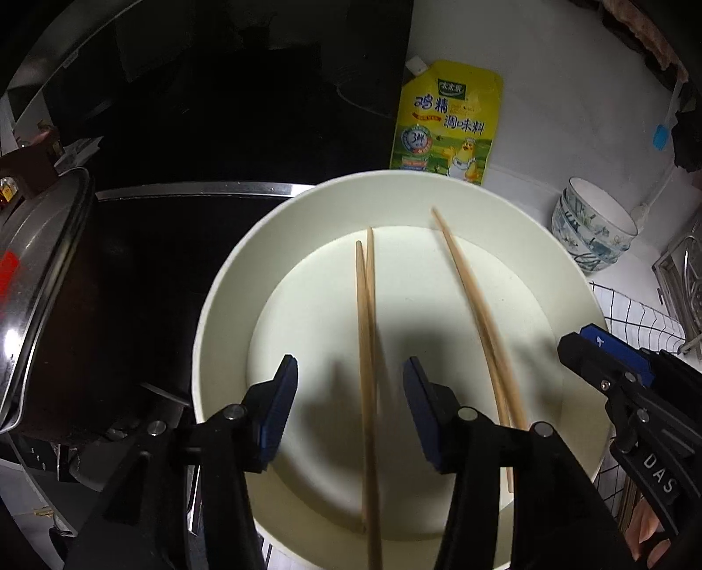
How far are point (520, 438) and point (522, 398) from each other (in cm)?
13.8

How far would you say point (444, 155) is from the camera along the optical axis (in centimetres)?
27.7

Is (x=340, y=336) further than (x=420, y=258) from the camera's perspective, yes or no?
No

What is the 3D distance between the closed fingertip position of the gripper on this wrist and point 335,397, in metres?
0.052

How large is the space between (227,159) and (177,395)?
266mm

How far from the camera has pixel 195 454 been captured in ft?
0.199

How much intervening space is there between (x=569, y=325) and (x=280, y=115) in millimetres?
339

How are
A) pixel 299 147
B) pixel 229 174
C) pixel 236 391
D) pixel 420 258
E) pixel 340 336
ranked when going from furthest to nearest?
pixel 229 174 → pixel 299 147 → pixel 420 258 → pixel 340 336 → pixel 236 391

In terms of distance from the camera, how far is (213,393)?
0.124m

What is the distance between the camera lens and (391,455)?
0.150m

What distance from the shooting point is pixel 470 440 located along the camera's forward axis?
0.064 meters

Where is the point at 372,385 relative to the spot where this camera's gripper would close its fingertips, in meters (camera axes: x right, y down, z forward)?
(0.015, 0.027, 0.043)

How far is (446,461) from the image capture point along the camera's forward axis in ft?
0.210

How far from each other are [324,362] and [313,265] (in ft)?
0.265

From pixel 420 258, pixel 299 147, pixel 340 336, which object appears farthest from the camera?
pixel 299 147

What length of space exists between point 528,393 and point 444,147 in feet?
0.903

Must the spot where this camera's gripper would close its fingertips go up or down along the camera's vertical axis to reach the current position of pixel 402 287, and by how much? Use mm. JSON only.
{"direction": "up", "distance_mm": 40}

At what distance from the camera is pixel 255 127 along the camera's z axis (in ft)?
0.763

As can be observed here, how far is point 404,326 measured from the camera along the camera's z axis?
19.7 centimetres

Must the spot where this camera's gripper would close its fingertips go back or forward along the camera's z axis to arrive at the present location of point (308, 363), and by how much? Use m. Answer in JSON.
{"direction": "forward", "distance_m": 0.049}

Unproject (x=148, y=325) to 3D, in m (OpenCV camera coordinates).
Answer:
(-0.153, 0.023, 0.160)

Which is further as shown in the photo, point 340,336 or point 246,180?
point 246,180

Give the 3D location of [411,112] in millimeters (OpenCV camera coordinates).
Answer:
(68, -205, 247)

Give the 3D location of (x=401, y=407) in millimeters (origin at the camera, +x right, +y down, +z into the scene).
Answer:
(34, 76, 167)

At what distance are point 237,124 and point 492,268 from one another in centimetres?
30.1

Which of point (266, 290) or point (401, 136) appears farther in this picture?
point (401, 136)

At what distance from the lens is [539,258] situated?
19.9 cm
